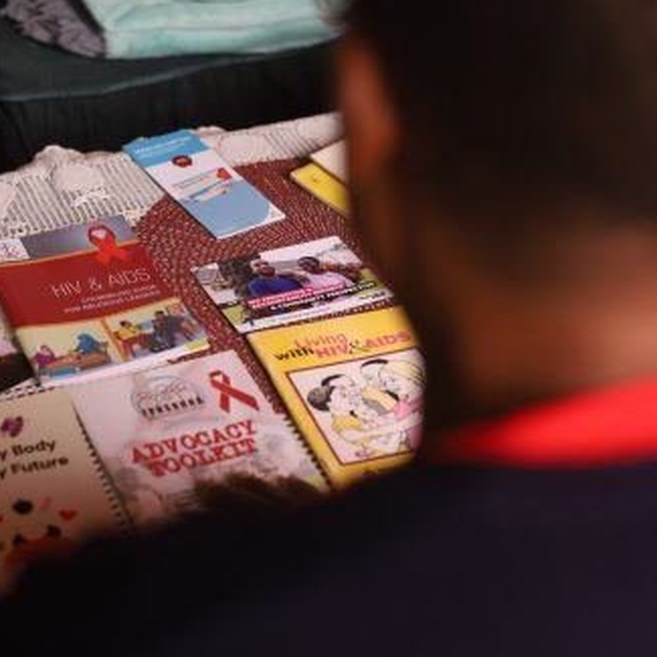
Which is at less depth: the brochure @ (203, 182) or the booklet @ (186, 433)?
A: the booklet
B: the brochure
A
Depth to the pamphlet @ (87, 302), please.
A: 2.1 meters
B: 3.5 meters
C: 5.9 meters
D: 9.9 meters
A
